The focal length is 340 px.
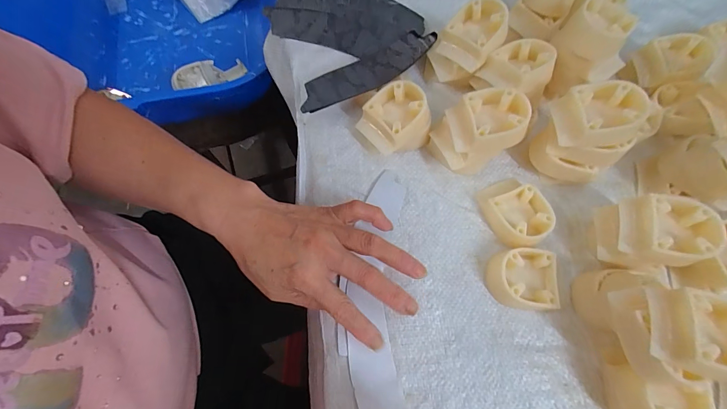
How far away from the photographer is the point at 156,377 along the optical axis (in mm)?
244

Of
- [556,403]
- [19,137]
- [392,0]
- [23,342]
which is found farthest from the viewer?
[392,0]

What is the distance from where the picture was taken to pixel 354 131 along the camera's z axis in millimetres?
324

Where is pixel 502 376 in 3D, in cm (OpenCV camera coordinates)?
(10.7, 13.2, 25.7)

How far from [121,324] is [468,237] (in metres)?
0.271

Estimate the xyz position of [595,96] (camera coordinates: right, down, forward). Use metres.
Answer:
(0.189, -0.088, 0.274)

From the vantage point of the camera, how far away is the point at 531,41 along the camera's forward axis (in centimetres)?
31.0

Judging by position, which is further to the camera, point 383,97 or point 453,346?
point 383,97

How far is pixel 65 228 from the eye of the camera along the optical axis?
0.197 meters

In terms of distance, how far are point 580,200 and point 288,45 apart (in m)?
0.331

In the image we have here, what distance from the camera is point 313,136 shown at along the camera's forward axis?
0.326 m

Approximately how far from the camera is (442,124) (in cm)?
29.9

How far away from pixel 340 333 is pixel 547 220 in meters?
0.194

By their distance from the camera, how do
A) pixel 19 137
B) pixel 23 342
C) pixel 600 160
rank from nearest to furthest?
1. pixel 23 342
2. pixel 19 137
3. pixel 600 160

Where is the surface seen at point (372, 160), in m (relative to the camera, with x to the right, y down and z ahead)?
(0.008, -0.041, 0.315)

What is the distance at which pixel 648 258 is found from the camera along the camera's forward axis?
251mm

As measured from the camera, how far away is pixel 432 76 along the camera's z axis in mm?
355

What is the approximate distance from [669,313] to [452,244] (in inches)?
5.68

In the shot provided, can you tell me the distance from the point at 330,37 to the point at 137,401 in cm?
35.6

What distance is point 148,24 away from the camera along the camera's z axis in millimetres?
696

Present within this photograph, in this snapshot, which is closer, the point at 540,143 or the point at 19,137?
the point at 19,137

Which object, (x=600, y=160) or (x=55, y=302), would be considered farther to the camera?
(x=600, y=160)

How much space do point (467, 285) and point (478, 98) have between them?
0.511ft
